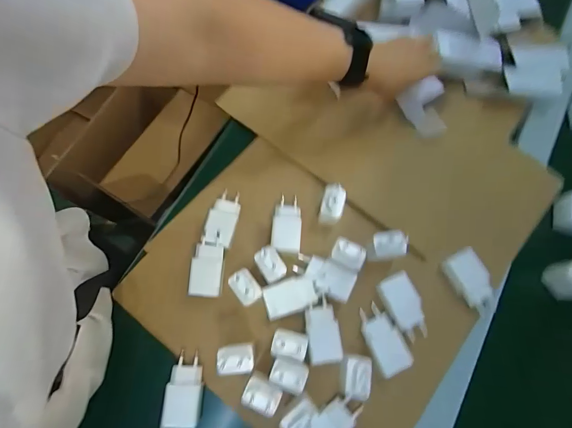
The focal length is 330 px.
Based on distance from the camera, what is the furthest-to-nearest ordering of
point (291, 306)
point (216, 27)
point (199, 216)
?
point (199, 216)
point (291, 306)
point (216, 27)

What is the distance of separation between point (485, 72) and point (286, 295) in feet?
1.520

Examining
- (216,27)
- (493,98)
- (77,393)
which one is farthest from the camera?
(493,98)

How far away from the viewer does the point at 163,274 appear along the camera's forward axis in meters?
0.441

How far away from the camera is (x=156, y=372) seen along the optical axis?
514 millimetres

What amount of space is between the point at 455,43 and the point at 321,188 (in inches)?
11.83

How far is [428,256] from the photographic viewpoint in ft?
1.482

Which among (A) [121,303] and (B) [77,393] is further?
(A) [121,303]

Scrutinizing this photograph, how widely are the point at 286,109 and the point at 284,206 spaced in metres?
0.155

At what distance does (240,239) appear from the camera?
0.451 meters

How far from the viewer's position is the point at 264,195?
46.7cm

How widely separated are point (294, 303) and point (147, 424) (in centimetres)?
29.0

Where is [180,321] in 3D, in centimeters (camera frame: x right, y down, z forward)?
(-13.4, 13.7, 42.2)

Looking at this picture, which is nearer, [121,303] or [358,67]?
[358,67]

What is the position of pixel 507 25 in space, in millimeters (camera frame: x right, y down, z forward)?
(359, -306, 535)

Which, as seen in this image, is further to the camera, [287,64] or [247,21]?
[287,64]

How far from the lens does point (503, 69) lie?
1.705ft

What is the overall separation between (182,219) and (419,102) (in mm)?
377

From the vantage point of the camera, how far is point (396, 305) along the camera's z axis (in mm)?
413

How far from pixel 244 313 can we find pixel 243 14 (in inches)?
13.10

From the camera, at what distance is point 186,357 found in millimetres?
403

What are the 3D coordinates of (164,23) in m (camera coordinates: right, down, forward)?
(-0.093, -0.147, 0.253)

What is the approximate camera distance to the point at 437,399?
1.399 ft
